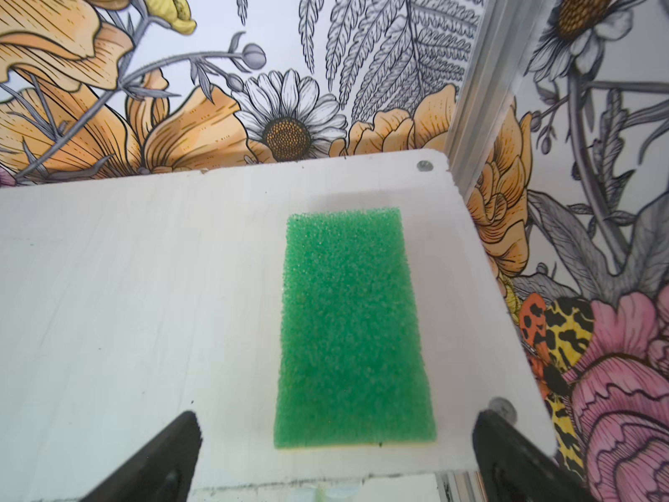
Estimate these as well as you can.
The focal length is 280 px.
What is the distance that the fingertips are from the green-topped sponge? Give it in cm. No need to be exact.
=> Close to 4 cm.
